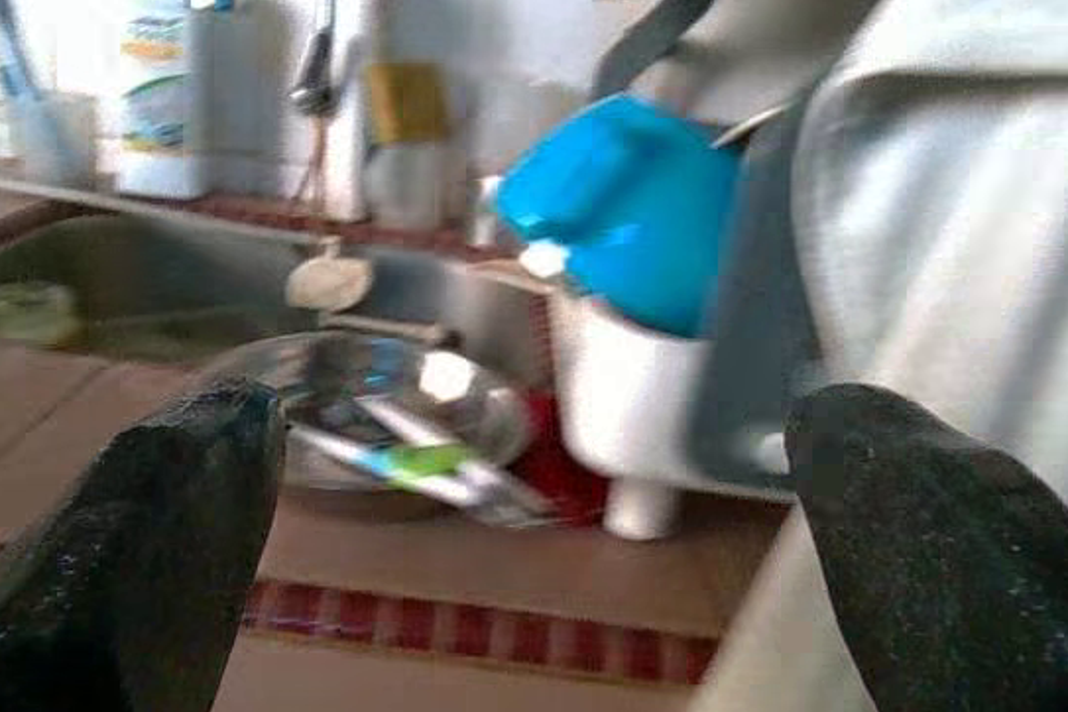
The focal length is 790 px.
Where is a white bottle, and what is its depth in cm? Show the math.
Location: (162, 89)
Edges: (120, 57), (195, 57)
Size in the image = 195 - 120 = 75 px
True size ≈ 6.1 cm
Depth = focal length · true size / size in the image = 790 · 6.1 / 75 = 64.3 cm
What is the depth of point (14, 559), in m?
0.062
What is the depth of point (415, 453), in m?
0.283
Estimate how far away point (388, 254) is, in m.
0.672
